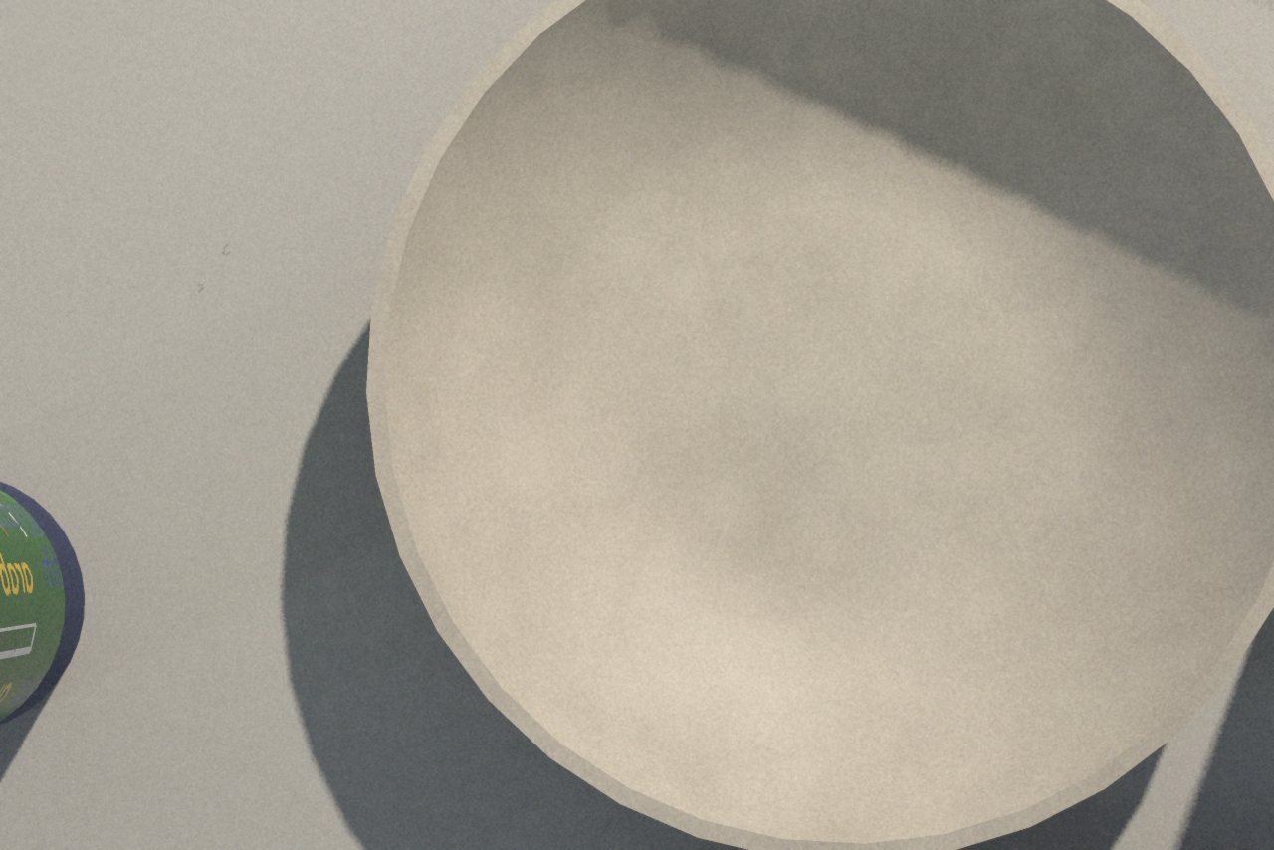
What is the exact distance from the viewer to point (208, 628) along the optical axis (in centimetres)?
42.2

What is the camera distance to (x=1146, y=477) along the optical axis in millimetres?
411

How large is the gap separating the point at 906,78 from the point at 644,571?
100mm

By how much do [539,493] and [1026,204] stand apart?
10.2 cm

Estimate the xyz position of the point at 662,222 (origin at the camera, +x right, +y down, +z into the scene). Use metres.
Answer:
(0.005, -0.037, 0.421)

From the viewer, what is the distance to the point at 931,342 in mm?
421

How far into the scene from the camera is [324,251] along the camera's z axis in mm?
425

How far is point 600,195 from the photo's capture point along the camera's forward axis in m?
0.415

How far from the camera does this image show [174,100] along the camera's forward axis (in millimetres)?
427

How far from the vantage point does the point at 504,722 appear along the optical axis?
0.421 metres

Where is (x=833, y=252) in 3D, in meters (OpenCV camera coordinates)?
(0.036, -0.031, 0.421)

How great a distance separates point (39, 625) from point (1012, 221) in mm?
185

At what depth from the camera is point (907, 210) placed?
422mm

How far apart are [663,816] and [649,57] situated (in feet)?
0.429

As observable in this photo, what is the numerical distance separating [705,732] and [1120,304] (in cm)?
10.6

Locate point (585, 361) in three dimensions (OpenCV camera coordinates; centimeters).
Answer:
(-0.9, -1.1, 42.0)

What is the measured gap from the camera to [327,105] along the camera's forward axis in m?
0.427

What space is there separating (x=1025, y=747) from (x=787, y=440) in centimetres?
6.9
